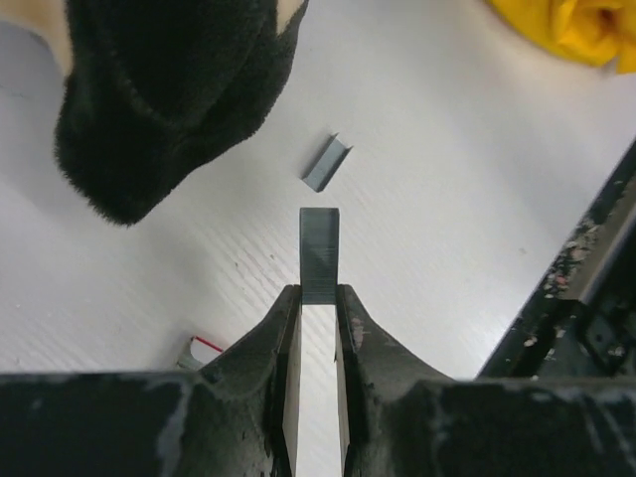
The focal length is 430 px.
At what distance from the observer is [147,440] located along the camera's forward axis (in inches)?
1.20

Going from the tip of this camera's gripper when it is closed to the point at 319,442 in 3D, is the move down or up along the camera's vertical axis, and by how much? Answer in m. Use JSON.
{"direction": "down", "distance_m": 0.098}

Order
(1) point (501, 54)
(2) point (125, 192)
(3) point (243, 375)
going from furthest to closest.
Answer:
(1) point (501, 54), (2) point (125, 192), (3) point (243, 375)

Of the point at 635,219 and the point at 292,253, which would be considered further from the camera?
the point at 635,219

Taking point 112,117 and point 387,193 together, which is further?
point 387,193

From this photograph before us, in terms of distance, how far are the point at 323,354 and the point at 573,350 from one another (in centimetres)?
21.5

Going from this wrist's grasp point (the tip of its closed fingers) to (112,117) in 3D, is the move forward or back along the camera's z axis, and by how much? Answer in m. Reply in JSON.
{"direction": "back", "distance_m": 0.023}

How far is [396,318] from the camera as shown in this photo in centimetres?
27.2

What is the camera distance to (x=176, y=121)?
0.134 meters

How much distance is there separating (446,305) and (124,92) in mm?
236

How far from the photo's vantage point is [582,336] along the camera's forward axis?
0.333 metres

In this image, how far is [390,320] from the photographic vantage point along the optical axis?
0.885ft

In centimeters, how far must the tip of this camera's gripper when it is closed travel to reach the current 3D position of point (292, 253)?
9.9

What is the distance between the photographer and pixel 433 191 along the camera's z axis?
29.1 centimetres

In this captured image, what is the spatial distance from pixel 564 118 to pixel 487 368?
217mm

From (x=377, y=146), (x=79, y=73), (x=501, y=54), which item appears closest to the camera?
(x=79, y=73)

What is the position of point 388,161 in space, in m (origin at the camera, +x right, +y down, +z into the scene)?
(0.046, -0.050, 0.278)

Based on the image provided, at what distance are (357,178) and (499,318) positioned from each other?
149 mm

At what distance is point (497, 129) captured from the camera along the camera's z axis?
1.052 feet

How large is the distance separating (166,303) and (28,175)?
86mm

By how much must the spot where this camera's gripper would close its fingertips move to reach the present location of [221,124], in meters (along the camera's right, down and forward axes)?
(-0.035, -0.060, 0.006)

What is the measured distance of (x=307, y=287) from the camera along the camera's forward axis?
0.476 ft

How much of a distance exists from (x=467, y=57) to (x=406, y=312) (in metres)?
0.193

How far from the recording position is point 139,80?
0.121 meters

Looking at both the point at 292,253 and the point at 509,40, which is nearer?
the point at 292,253

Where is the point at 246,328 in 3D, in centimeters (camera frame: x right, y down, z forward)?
(-3.8, 4.9, 23.3)

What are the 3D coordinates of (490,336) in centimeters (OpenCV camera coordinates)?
(12.3, 7.0, 30.3)
